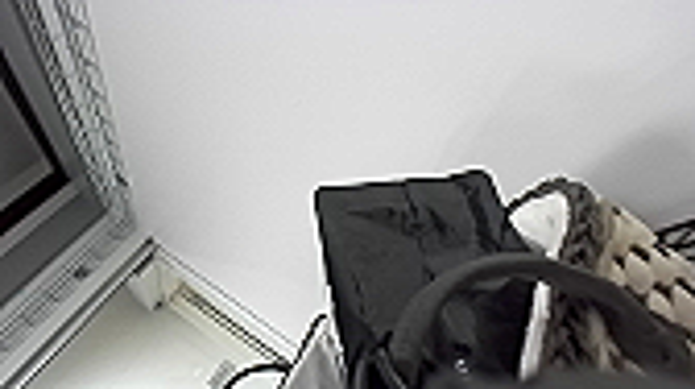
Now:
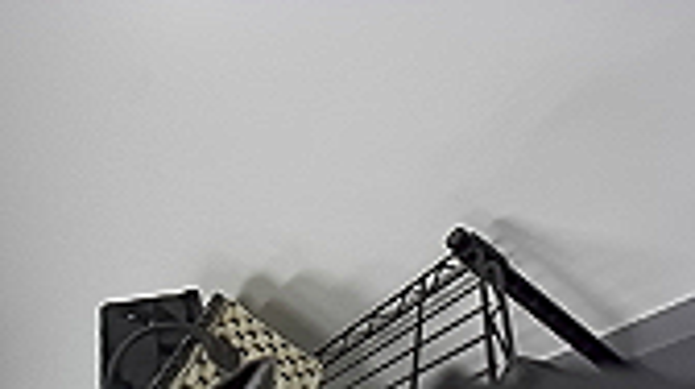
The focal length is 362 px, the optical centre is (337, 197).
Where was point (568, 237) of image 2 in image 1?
out of view
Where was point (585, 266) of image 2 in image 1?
out of view
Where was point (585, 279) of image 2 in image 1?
out of view
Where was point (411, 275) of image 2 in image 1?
out of view
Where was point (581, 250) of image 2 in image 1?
out of view
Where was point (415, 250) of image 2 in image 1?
out of view
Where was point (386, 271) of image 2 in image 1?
out of view
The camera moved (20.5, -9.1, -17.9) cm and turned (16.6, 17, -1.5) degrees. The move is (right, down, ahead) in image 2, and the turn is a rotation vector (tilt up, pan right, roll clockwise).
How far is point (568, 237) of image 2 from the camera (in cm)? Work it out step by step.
Same point in image 1: out of view, so can't triangulate
Depth by eye ~ 40.0 cm
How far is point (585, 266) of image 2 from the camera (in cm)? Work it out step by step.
Same point in image 1: out of view, so can't triangulate
Depth by eye ~ 41.7 cm
